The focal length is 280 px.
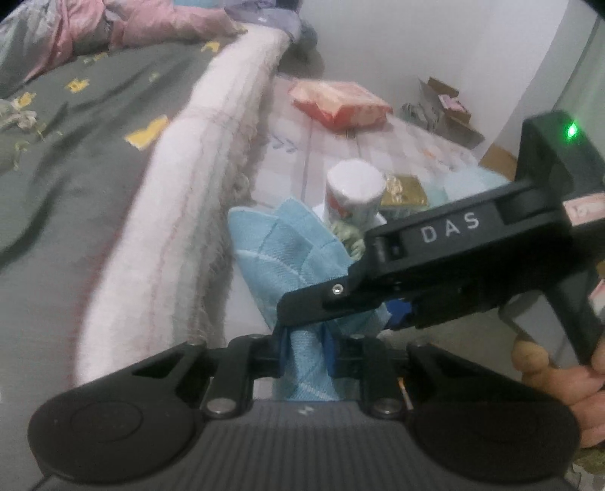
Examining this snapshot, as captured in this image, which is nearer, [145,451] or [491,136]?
[145,451]

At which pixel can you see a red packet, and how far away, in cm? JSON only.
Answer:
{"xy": [340, 101], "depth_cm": 40.5}

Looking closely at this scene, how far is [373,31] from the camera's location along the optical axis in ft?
4.50

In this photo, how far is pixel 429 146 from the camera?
1.765 ft

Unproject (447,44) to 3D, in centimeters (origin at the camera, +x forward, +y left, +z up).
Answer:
(134.2, -96.2, 142.8)

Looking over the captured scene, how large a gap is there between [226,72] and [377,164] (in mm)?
271

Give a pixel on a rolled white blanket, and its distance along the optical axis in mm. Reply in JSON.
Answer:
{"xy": [181, 211], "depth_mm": 165}

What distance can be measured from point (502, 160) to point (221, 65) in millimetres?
467

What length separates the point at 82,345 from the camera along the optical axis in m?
0.09

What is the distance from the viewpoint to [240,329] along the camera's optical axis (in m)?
0.19

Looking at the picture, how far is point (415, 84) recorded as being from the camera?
163.3 cm

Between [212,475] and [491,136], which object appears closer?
[212,475]

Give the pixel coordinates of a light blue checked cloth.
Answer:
[291, 260]

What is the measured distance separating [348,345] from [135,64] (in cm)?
61.7

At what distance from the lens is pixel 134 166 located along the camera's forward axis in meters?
0.17

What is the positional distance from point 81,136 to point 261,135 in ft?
0.76

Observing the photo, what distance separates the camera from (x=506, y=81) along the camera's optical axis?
1171mm

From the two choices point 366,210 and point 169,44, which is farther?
point 169,44

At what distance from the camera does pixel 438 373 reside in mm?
71

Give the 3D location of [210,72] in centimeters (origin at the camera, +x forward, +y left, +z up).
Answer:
(35.1, 14.9, 28.1)

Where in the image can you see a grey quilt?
(68, 159)
